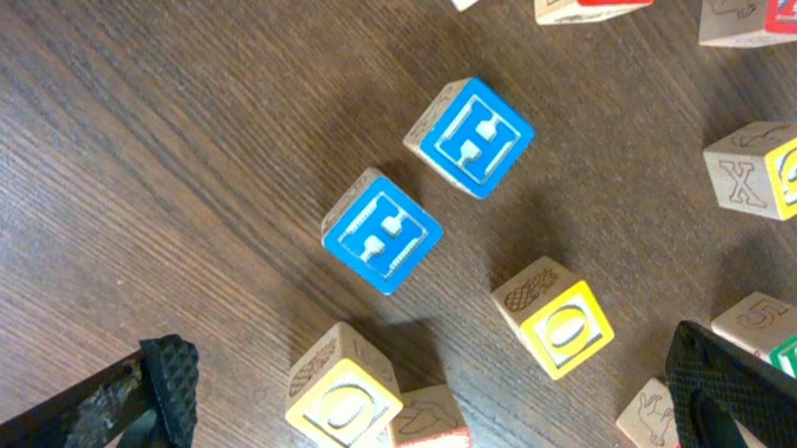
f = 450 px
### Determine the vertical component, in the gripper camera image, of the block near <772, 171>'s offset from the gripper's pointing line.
0.5 cm up.

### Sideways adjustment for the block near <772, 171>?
14.1 cm right.

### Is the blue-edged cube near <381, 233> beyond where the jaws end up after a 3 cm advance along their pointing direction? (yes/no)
Yes.

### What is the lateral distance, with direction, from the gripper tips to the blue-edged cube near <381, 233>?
1.1 cm left.

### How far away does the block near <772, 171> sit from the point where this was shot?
About 17.6 cm.

